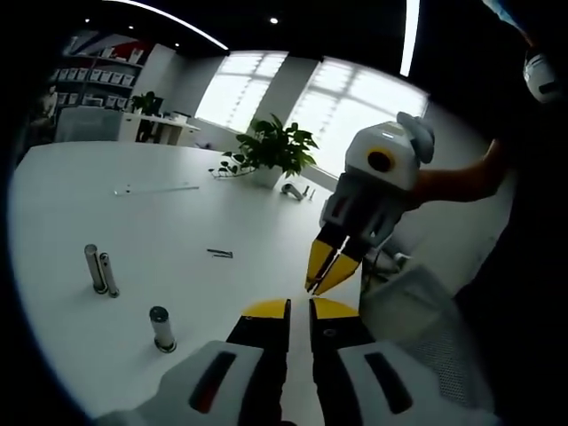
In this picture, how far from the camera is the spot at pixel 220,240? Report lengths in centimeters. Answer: 37.0
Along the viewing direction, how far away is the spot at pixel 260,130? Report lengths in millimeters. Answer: 843
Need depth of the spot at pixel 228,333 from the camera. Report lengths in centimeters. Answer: 19.3
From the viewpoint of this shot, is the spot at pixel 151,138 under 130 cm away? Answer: no
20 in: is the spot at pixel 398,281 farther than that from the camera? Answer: no
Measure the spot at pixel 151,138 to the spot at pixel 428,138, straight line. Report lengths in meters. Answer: 4.309
